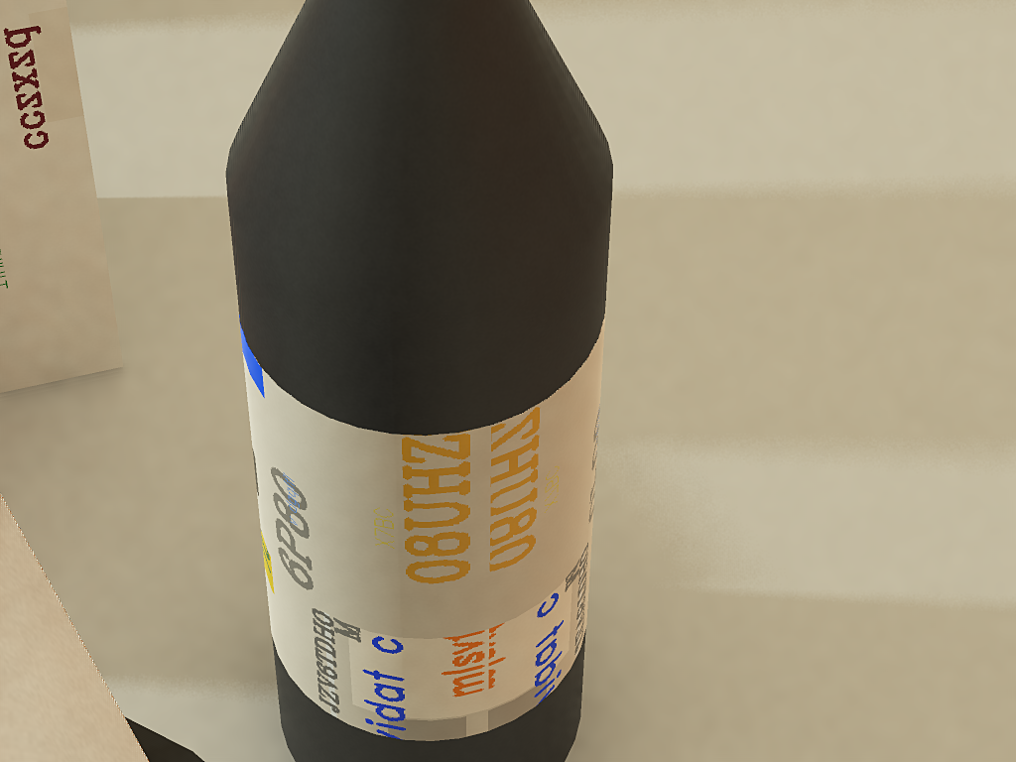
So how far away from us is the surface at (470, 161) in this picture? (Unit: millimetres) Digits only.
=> 460
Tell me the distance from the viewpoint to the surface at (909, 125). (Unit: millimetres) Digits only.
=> 776
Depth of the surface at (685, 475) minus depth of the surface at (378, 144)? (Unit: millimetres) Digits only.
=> 227
